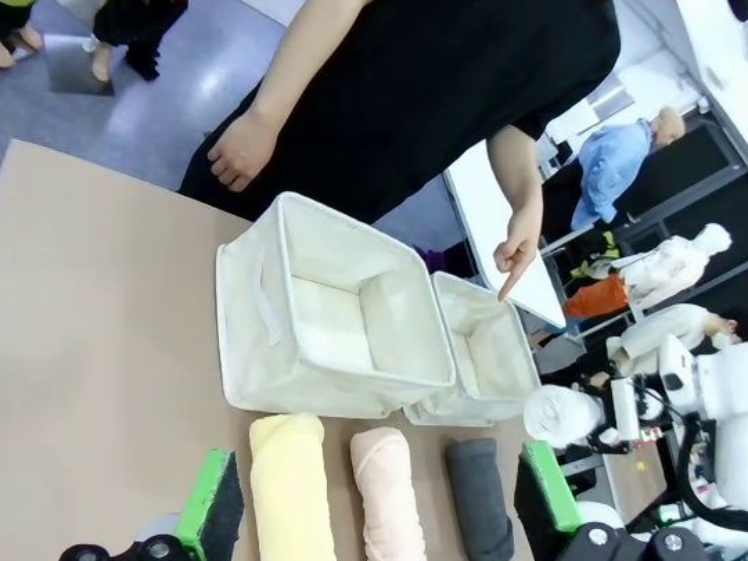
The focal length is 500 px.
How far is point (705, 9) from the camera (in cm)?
306.6
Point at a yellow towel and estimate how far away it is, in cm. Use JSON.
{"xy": [297, 549], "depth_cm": 45.0}
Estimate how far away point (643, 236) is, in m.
4.47
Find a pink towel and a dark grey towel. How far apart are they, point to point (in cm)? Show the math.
Pink towel: pixel (380, 452), depth ≈ 60.2 cm
Dark grey towel: pixel (478, 497), depth ≈ 72.7 cm
Difference in the image plane ≈ 19.0 cm
Depth difference = 72.7 - 60.2 = 12.5 cm
Total distance = √(difference in the image plane² + depth difference²) = √(19.0² + 12.5²) = 22.7 cm
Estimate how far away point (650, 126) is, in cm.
213.9
